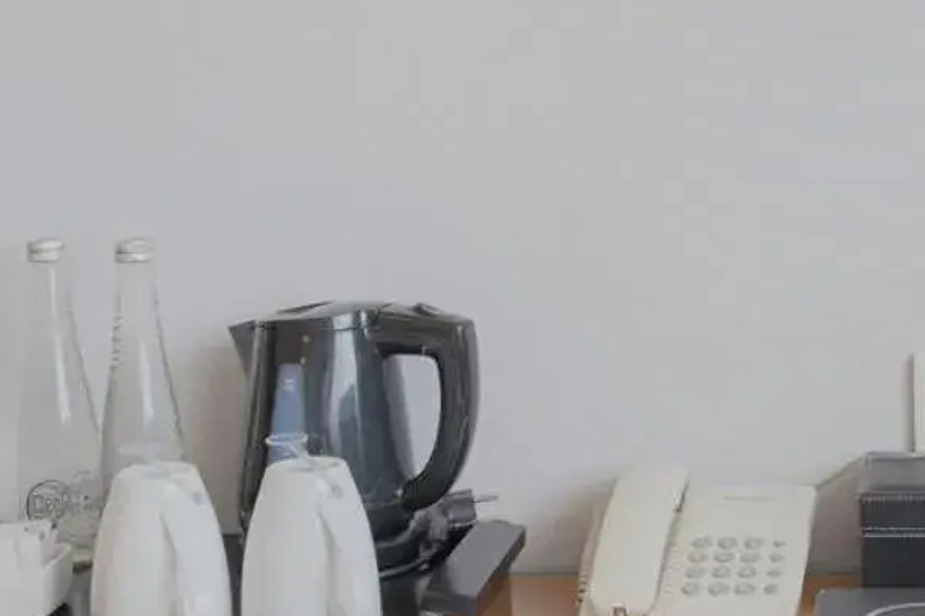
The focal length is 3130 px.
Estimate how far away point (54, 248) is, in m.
2.351
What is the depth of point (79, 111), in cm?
243.9
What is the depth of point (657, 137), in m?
2.422
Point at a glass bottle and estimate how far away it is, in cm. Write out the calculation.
Pixel: (55, 410)
Edge pixels: (44, 241), (81, 558)
Span in pixels = √((81 - 44)² + (558 - 241)²) = 319 px
Real span ≈ 24.1 cm
Distance from the camera = focal length · real span / span in pixels = 3130 · 24.1 / 319 = 236.5 cm
